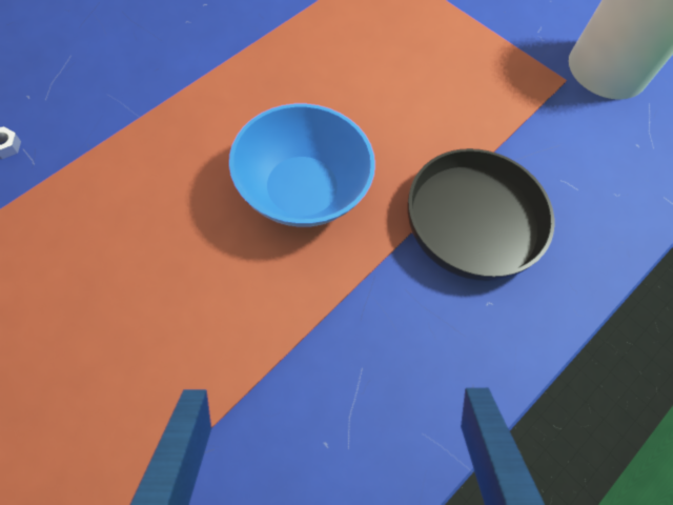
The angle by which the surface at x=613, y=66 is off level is 90°.
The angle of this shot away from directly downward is 27°.
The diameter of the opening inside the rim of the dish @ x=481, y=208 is 10.2 centimetres.
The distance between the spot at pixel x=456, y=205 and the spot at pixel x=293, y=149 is 13.2 centimetres.
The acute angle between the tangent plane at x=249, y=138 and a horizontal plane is 70°.
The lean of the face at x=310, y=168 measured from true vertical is 90°.
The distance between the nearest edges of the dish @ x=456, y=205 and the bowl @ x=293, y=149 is 3.2 centimetres.
